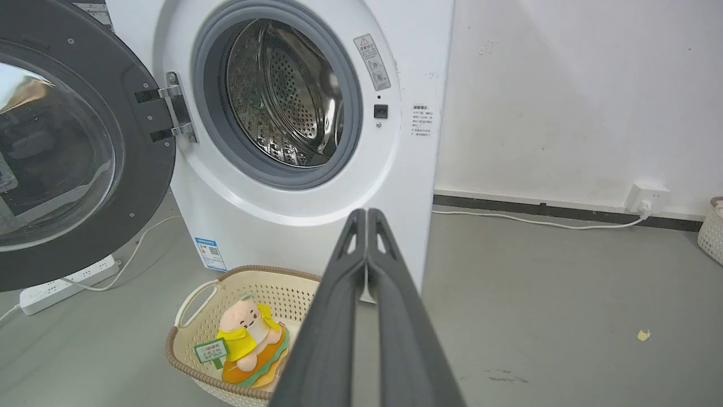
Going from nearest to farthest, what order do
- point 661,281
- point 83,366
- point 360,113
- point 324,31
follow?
point 324,31 < point 360,113 < point 83,366 < point 661,281

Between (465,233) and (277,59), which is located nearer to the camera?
(277,59)

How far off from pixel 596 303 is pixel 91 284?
1393mm

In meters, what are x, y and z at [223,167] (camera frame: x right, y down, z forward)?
(-0.298, -0.072, 0.605)

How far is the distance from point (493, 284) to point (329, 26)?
0.718 metres

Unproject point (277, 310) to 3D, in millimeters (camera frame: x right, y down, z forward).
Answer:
(-193, 259, 646)

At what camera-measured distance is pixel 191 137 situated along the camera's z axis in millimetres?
583

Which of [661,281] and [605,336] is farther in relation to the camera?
[661,281]

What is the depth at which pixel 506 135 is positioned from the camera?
90.1 centimetres

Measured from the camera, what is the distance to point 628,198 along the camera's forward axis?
2.914ft

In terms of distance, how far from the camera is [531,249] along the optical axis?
859mm

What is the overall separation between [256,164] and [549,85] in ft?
2.770

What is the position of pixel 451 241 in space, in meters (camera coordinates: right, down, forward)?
(0.301, 0.136, 0.917)

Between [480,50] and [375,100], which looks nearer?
[375,100]

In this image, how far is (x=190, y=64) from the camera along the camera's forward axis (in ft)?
1.659

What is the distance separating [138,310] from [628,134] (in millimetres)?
1474

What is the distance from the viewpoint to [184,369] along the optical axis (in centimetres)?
42.8

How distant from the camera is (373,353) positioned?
22.95 inches

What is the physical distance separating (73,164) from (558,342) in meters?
0.994

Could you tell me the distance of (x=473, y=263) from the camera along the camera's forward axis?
0.823 m

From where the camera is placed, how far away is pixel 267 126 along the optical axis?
0.751 metres

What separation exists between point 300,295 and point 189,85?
19.07 inches

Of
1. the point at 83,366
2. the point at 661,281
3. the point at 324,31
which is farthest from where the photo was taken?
the point at 661,281
